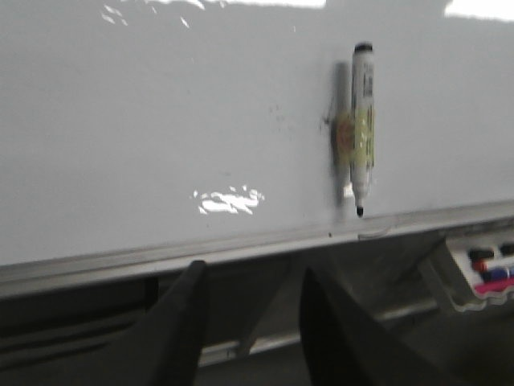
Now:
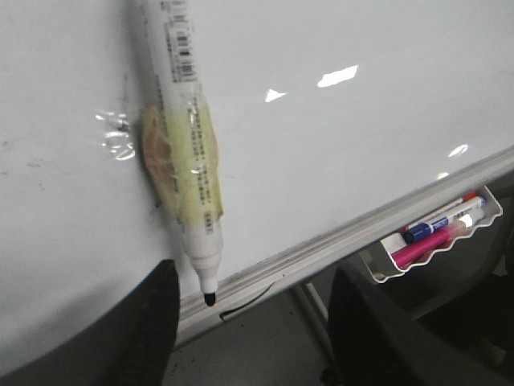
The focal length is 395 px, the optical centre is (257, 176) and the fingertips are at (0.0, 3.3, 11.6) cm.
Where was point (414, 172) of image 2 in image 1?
[489, 185]
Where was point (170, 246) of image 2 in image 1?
[336, 187]
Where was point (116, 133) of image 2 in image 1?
[324, 123]
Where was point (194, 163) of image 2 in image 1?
[366, 135]
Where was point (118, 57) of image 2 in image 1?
[332, 88]
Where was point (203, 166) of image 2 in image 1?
[369, 137]
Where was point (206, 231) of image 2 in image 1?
[366, 169]
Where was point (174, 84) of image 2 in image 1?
[363, 98]
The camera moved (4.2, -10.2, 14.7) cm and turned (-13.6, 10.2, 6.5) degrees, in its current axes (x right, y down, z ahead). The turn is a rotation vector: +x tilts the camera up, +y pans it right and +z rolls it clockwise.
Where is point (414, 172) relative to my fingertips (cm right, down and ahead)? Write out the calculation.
In image 1: (489, 185)
Lens distortion: small
With the camera's turn undone = (489, 185) rotated by (13.6, -10.2, -6.5) degrees = (402, 72)
Disparity in y = 72 - 172 = -100 px
Pixels from centre = 72 - 176 = -104 px
Depth = (focal length * move down - pixels from centre * move ahead) / disparity = (395 * (-10.2) - (-104) * 14.7) / (-100) = (-4029 - (-1528.8)) / (-100) = -2500.2 / (-100) = 25.0 cm
Right of the camera = (x - centre x) * depth / focal length = (414 - 257) * 25.0 / 395 = 9.9 cm
Down from the camera = (y - centre y) * depth / focal length = (172 - 176) * 25.0 / 395 = -0.3 cm
Offset = (right, down, depth) - fingertips = (9.9, -0.3, 25.0) - (0.0, 3.3, 11.6) = (9.9, -3.6, 13.4) cm
If I closed now, would that point be between the fingertips? no
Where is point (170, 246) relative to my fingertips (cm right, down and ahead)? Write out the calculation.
In image 1: (336, 187)
Lens distortion: small
With the camera's turn undone = (336, 187) rotated by (13.6, -10.2, -6.5) degrees = (261, 88)
Disparity in y = 88 - 246 = -158 px
Pixels from centre = 88 - 176 = -88 px
Depth = (focal length * move down - pixels from centre * move ahead) / disparity = (395 * (-10.2) - (-88) * 14.7) / (-158) = (-4029 - (-1293.6)) / (-158) = -2735.4 / (-158) = 17.3 cm
Right of the camera = (x - centre x) * depth / focal length = (170 - 257) * 17.3 / 395 = -3.8 cm
Down from the camera = (y - centre y) * depth / focal length = (246 - 176) * 17.3 / 395 = 3.1 cm
Offset = (right, down, depth) - fingertips = (-3.8, 3.1, 17.3) - (0.0, 3.3, 11.6) = (-3.8, -0.2, 5.7) cm
If I closed now, would that point be between the fingertips? no
